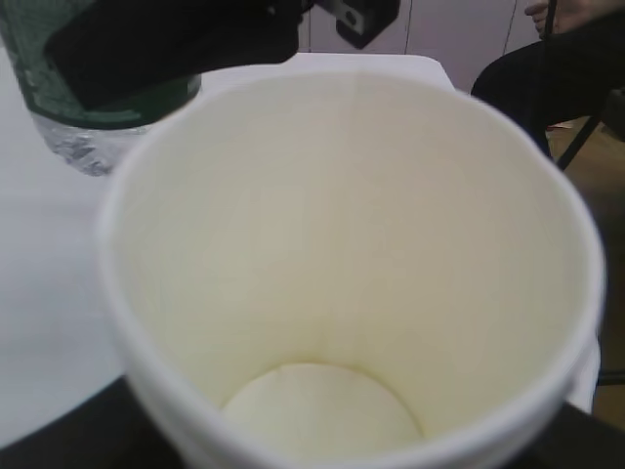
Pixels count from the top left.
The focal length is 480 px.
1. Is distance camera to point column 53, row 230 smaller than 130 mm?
no
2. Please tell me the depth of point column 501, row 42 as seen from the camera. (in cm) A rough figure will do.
around 147 cm
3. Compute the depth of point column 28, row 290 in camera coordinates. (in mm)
around 224 mm
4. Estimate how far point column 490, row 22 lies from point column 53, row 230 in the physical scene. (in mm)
around 1477 mm
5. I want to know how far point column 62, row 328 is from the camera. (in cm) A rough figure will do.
around 21 cm
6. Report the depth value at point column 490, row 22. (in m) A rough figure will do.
around 1.44 m
